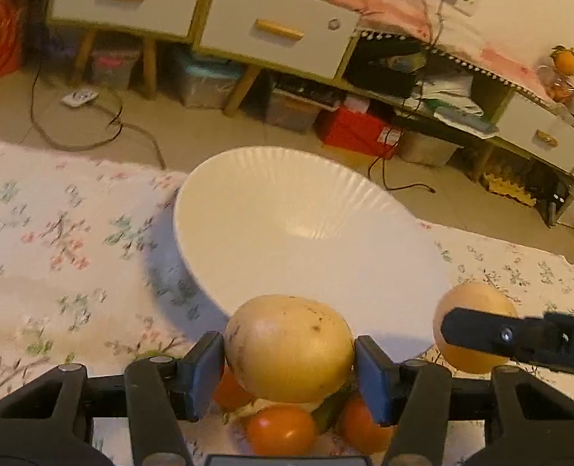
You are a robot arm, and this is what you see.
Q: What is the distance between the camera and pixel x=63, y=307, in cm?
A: About 22.0 cm.
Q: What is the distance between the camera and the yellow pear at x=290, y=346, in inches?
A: About 5.2 in.
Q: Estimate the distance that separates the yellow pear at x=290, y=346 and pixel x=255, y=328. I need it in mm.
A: About 14 mm.
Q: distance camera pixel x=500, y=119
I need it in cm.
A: About 116.4 cm.
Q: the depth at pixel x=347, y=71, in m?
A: About 1.047 m.
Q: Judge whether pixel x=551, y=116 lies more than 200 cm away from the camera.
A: No.
